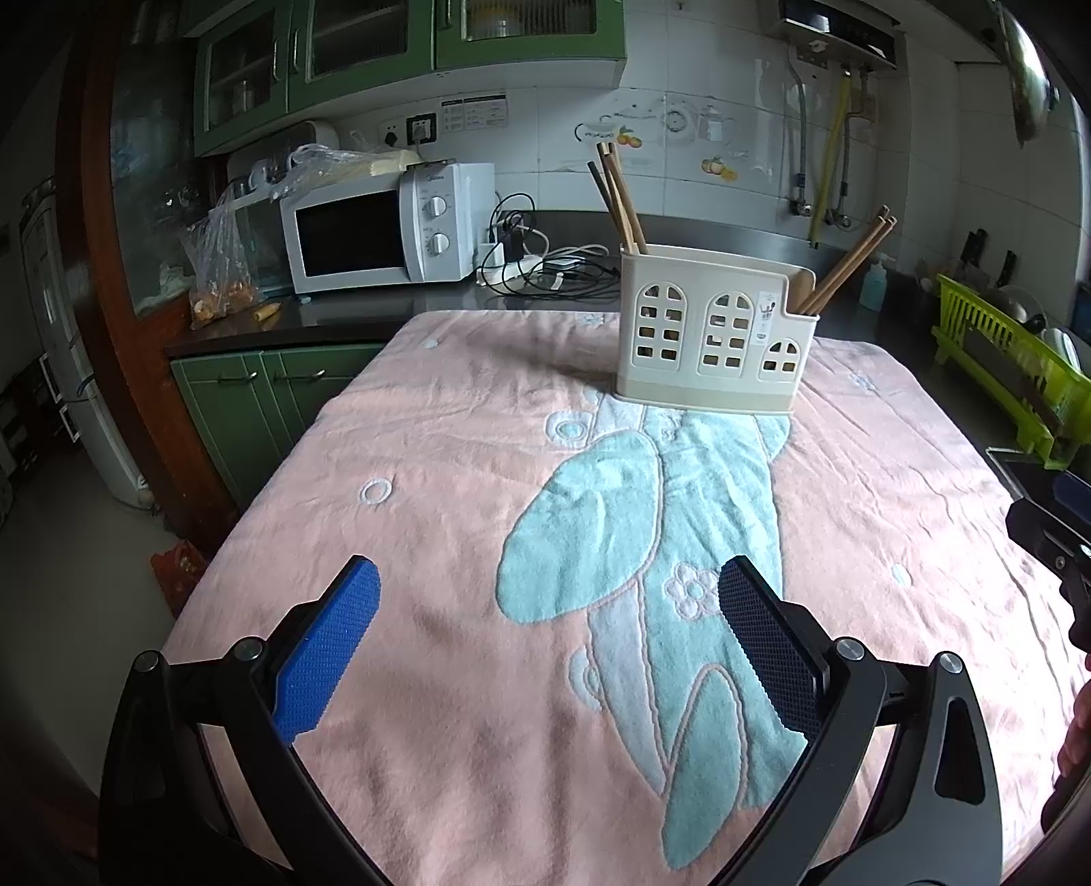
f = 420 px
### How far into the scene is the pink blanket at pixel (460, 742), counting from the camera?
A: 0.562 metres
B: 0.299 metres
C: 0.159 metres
C

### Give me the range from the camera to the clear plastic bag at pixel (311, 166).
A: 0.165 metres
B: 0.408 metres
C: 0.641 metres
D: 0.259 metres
C

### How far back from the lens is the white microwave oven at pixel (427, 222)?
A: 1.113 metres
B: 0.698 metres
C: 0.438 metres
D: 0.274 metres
B

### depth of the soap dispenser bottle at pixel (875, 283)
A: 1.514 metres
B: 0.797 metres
B

